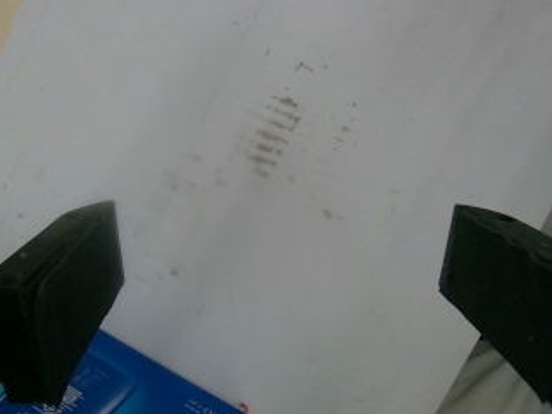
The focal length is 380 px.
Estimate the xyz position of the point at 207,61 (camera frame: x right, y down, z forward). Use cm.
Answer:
(-6.1, -13.0, 32.9)

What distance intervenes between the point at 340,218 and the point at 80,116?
252mm

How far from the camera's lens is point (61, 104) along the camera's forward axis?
0.33 meters

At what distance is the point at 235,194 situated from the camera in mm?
330

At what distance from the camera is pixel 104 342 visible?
12.27 inches

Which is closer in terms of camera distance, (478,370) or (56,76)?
(56,76)

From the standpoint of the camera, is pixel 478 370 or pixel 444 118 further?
pixel 478 370

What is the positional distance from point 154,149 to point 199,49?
9.8 cm

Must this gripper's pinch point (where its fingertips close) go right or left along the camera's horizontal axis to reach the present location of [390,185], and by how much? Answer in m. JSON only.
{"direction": "right", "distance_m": 0.098}

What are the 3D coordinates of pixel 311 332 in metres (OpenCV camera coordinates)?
(0.030, 0.110, 0.332)

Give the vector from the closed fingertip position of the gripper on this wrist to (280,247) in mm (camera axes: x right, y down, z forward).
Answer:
(4, 28, 217)

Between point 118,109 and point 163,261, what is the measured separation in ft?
0.47

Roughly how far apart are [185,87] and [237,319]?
213 millimetres

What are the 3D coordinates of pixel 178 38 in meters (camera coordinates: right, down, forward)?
(-0.088, -0.151, 0.328)

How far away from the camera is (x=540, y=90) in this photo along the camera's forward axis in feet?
1.09

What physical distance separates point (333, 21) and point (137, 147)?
8.10 inches

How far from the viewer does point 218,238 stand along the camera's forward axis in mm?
330

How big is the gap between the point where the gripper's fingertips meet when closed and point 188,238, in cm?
23.0

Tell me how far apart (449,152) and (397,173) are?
0.05 m

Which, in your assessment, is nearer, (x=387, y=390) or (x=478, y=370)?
(x=387, y=390)

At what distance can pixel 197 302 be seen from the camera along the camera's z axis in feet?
1.08

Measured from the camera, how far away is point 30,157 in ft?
1.07

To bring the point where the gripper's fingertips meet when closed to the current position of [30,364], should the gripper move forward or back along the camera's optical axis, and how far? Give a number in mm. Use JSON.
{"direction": "back", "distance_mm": 53}

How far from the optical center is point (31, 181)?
32.7 centimetres

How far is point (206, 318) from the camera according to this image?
33.0 cm
